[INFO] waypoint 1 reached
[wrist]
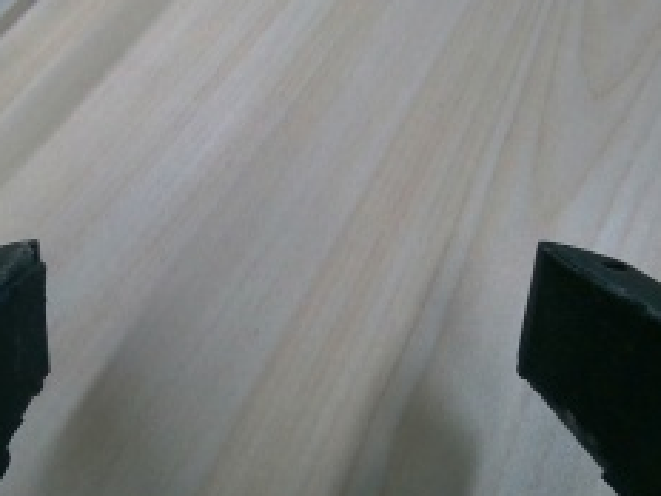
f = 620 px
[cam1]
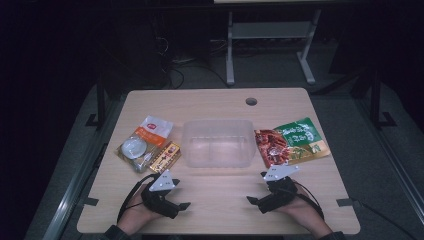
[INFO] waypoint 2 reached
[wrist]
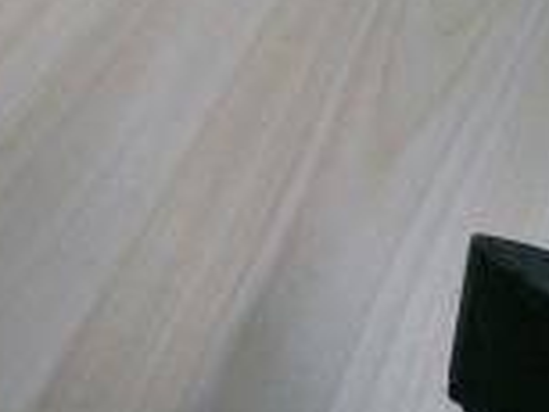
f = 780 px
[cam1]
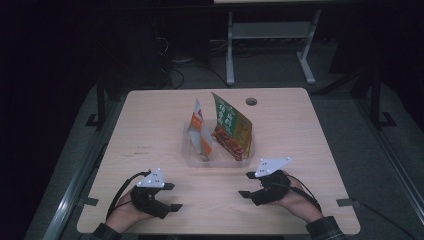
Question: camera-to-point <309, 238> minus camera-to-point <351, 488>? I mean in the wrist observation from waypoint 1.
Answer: 21 millimetres

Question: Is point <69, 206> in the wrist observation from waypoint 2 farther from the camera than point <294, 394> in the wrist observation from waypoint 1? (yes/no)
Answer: yes

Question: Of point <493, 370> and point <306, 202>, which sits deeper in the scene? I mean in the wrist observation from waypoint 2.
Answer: point <306, 202>

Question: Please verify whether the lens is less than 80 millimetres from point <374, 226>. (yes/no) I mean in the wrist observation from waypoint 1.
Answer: no

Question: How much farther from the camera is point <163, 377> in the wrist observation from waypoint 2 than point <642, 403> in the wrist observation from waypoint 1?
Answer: 58 millimetres

